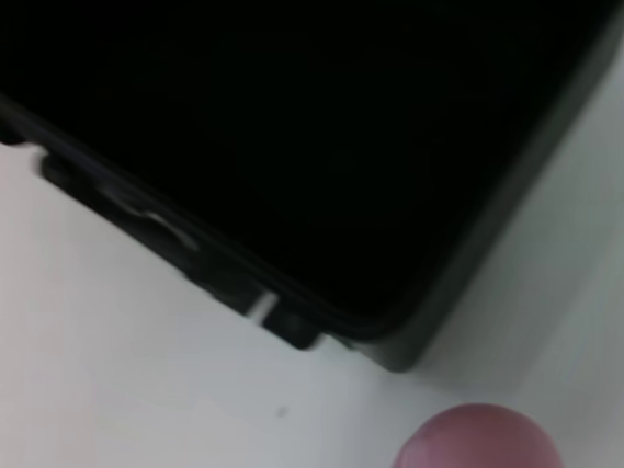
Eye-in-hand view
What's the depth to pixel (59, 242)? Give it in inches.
14.1
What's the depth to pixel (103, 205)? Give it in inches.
12.6
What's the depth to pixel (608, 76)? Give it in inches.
12.4
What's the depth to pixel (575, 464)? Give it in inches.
10.9
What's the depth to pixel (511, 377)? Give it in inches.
11.4
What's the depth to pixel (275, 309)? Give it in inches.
8.5
